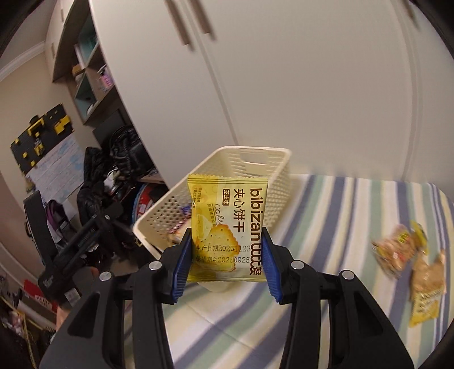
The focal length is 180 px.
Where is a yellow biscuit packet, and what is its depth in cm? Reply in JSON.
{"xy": [228, 224], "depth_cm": 10.9}
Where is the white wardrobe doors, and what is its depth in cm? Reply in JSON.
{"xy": [284, 85], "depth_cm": 28.9}
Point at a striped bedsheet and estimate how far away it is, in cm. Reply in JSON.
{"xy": [340, 204], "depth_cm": 29.4}
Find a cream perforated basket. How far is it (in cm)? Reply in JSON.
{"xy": [159, 210], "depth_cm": 32.7}
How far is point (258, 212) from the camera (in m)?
0.111
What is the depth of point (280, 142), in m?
0.380
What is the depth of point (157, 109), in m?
0.496
